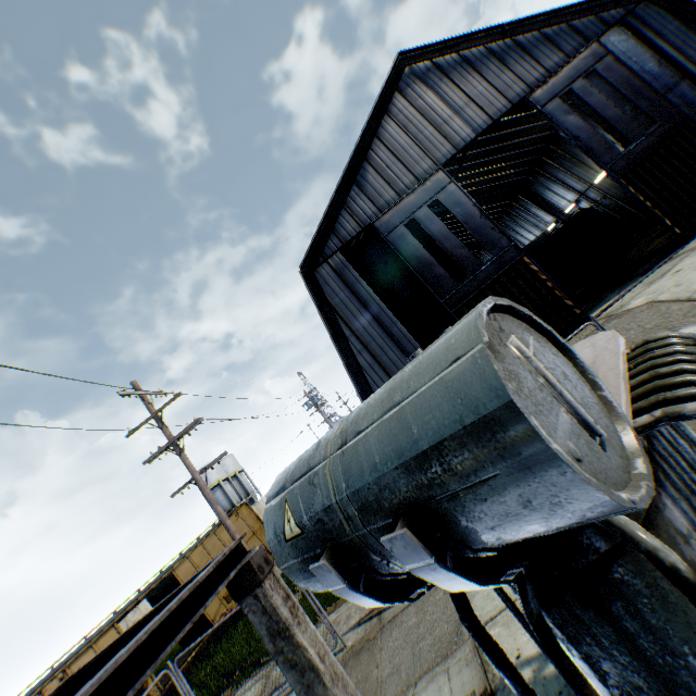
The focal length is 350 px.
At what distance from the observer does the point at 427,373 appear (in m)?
1.24

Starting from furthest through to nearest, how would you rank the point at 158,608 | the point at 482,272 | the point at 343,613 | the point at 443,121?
the point at 443,121, the point at 482,272, the point at 343,613, the point at 158,608

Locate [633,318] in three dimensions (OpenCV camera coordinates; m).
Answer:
(9.98, -1.05, 12.17)

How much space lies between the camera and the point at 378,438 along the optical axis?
1360 mm

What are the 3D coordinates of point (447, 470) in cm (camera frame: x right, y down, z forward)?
(32, 40, 112)

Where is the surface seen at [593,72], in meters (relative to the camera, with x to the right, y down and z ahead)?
(12.50, -14.05, 17.73)

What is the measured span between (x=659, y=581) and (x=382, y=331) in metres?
15.7

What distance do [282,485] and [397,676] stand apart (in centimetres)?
639

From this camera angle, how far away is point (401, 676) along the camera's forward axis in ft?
19.4

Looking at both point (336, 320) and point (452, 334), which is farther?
point (336, 320)

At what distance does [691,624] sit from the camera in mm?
1679

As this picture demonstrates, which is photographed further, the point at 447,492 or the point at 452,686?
the point at 452,686

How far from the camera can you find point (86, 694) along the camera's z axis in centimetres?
167

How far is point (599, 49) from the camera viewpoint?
58.3 ft

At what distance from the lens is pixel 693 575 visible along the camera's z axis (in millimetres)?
1415

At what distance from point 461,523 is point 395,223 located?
711 inches

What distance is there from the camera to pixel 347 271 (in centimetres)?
1786

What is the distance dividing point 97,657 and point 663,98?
89.4 ft

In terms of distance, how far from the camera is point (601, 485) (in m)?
0.94

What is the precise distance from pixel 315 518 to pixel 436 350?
3.32 ft

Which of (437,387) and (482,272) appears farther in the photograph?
(482,272)

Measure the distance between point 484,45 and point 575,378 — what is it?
24545 millimetres

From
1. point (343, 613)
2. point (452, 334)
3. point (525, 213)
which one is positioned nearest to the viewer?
point (452, 334)
